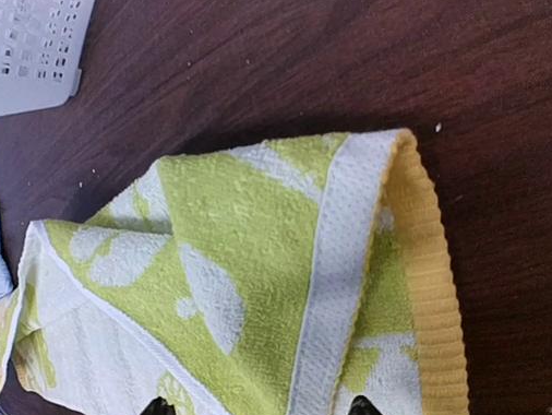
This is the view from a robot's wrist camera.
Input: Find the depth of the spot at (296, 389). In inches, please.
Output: 4.3 in
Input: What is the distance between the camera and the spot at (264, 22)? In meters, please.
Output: 0.132 m
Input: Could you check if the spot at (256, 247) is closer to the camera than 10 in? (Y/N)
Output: Y
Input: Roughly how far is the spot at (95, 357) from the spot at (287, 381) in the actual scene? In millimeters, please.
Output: 168 mm
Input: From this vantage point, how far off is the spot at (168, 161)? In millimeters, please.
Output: 130 mm
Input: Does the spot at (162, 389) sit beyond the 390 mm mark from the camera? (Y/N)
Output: N
